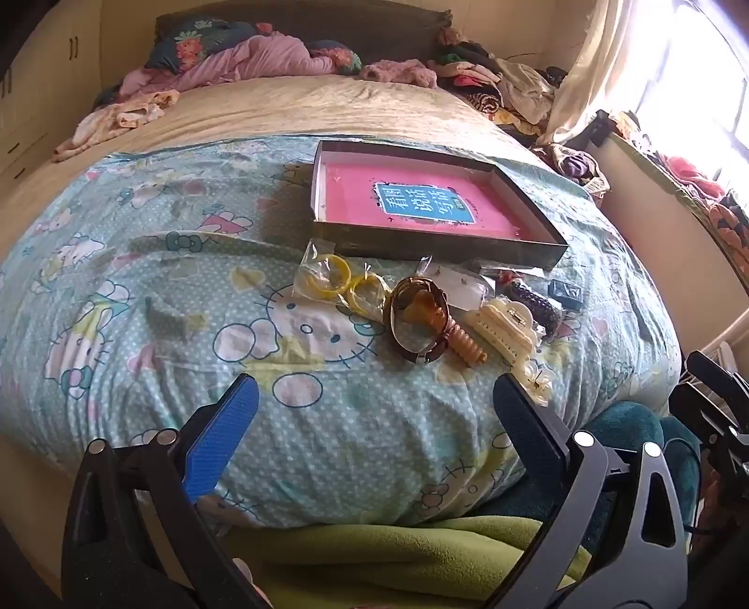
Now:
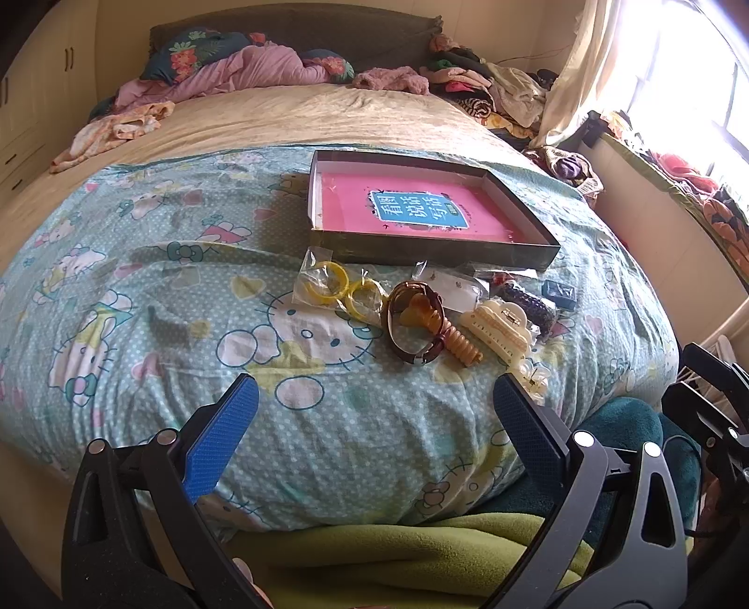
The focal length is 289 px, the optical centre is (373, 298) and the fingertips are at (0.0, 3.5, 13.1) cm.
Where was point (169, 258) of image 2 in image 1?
[168, 249]
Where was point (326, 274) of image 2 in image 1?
[328, 268]
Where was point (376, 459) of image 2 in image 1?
[374, 460]
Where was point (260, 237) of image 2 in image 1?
[261, 228]
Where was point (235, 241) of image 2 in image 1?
[235, 231]
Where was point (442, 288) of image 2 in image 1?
[447, 285]
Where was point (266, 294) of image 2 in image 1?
[265, 287]
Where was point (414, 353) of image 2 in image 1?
[417, 352]
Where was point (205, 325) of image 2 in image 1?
[202, 318]
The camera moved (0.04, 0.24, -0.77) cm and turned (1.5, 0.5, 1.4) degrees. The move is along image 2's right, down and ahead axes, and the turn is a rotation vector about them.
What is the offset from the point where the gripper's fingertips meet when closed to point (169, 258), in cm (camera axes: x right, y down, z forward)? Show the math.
Same point in image 1: (168, 249)
Lens distortion: too large to triangulate
Depth: about 23.8 cm
Right of the camera: about -20.7 cm
Down from the camera: about -4.1 cm
Offset = (right, down, depth) - fingertips = (-20.7, -4.1, 23.8) - (0.0, 3.5, 13.1) = (-20.7, -7.6, 10.7) cm
Between the fingers? no
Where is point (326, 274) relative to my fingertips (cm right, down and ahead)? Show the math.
Same point in image 1: (328, 268)
Lens distortion: small
Corrected for the turn = (328, 268) rotated by (-1.5, -0.5, -1.4) degrees = (325, 277)
Disparity in y = 277 - 274 = 3 px, too small to triangulate
Depth: about 24.1 cm
Right of the camera = (x - centre x) * depth / focal length = (326 - 373) * 24.1 / 289 = -3.9 cm
Down from the camera = (y - centre y) * depth / focal length = (274 - 298) * 24.1 / 289 = -2.0 cm
Offset = (right, down, depth) - fingertips = (-3.9, -2.0, 24.1) - (0.0, 3.5, 13.1) = (-3.9, -5.5, 11.0) cm
Between the fingers? no
